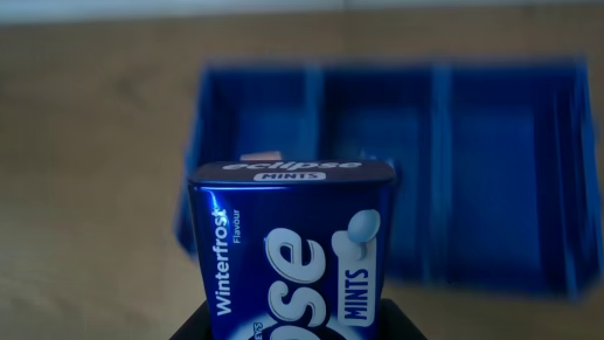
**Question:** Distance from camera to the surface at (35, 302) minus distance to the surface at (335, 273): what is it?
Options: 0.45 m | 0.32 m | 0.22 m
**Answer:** 0.32 m

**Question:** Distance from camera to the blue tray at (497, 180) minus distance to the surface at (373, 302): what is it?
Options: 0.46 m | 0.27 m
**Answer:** 0.27 m

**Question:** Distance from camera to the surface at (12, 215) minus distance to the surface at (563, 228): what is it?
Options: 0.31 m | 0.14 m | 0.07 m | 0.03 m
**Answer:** 0.14 m

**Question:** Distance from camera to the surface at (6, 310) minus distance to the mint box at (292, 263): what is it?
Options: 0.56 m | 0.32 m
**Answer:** 0.32 m

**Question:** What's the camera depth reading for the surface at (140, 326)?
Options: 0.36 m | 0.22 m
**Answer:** 0.36 m

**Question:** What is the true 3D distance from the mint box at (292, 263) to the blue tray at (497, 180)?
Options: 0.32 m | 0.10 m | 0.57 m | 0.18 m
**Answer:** 0.32 m

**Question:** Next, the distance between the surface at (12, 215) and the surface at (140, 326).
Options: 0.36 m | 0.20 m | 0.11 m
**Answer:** 0.20 m

